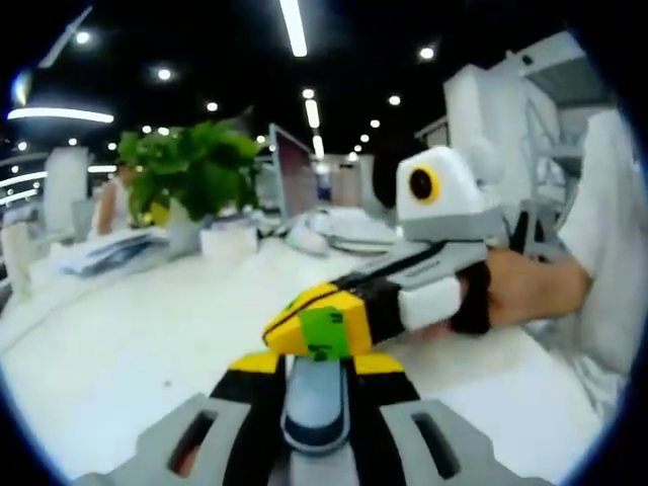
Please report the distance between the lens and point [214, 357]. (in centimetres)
~12.0 cm
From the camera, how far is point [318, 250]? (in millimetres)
~344 mm
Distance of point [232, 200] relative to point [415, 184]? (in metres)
~0.322 m
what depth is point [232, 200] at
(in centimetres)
~35.6 cm
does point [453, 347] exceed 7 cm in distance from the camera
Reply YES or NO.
YES
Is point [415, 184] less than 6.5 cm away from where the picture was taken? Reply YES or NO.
NO
